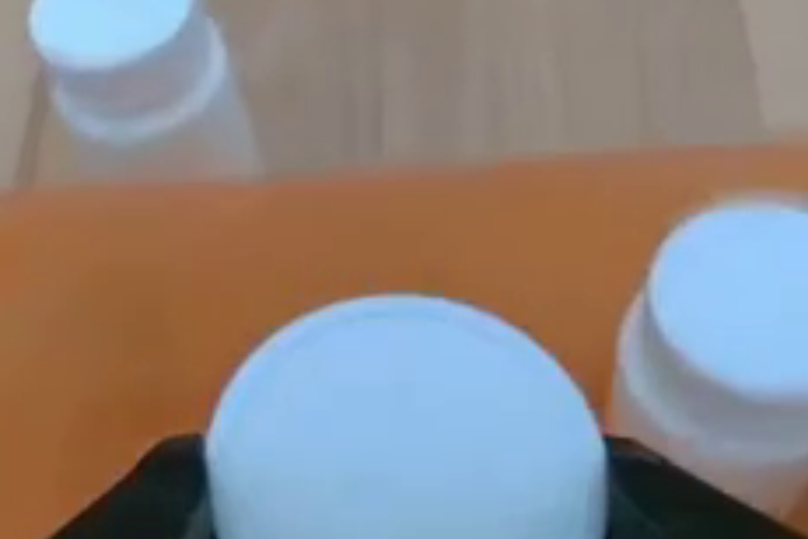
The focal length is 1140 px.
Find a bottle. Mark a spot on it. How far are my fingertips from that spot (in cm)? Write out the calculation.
Where the fingertips would meet: at (389, 483), depth ≈ 10.9 cm
Bottle: at (124, 36), depth ≈ 23.0 cm
Ahead = object depth - fingertip depth = 23.0 - 10.9 = 12.1 cm
Right of the fingertips ≈ -4.2 cm
Down from the fingertips ≈ -7.0 cm
Straight-line distance = sqrt(ahead^2 + right^2 + down^2) = sqrt(12.1^2 + (-4.2)^2 + (-7.0)^2) = 14.6 cm
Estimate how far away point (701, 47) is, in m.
0.290
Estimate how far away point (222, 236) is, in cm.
22.0
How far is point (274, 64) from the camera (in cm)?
31.1
